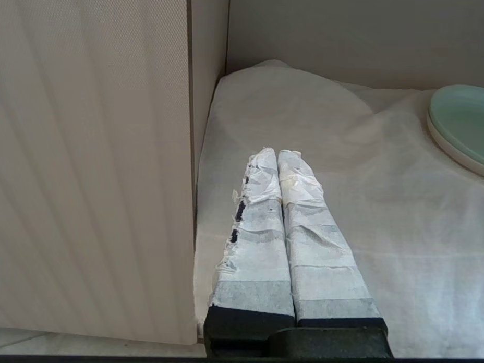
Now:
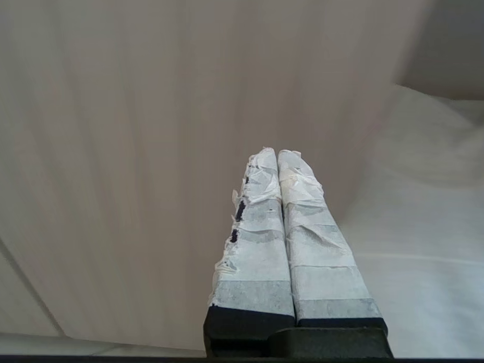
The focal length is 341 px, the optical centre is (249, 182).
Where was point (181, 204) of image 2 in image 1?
[29, 185]
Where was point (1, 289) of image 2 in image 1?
out of view
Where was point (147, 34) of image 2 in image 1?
out of view
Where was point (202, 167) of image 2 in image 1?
[31, 146]
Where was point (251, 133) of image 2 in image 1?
[61, 110]
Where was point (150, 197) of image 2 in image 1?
out of view
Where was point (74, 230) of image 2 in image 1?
out of view
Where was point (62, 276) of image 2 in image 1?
out of view
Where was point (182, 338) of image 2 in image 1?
[97, 326]
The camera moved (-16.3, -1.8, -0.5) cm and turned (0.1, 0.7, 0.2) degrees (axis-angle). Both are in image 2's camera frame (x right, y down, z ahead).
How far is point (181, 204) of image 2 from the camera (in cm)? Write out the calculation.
Same point in image 1: (29, 185)
Lens distortion: small
Corrected for the turn = (29, 185) rotated by (-0.1, -0.7, -0.2) degrees = (23, 186)
Parallax in x = 23 − 181 = -158 px
Pixels from centre = 23 − 249 = -226 px
Depth = (focal length × move right − pixels from centre × move ahead) / parallax = (341 × (-16.3) − (-226) × (-0.5)) / (-158) = (-5558.3 − 113) / (-158) = -5671.3 / (-158) = 35.9 cm
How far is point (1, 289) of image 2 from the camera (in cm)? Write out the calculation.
Same point in image 1: out of view, so can't triangulate
Depth by eye ≈ 50.6 cm
